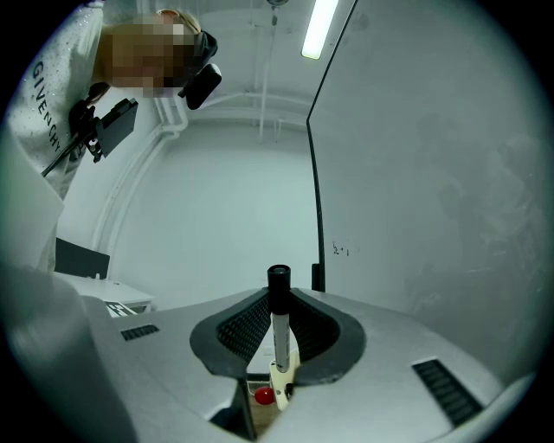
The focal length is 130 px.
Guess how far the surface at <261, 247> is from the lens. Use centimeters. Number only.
142.1

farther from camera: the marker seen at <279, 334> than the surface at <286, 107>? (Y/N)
N

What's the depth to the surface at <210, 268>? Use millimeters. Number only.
1262

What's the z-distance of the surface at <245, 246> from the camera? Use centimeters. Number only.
140.4

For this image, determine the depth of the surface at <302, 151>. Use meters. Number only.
2.112

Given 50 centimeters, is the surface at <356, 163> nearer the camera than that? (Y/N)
Y

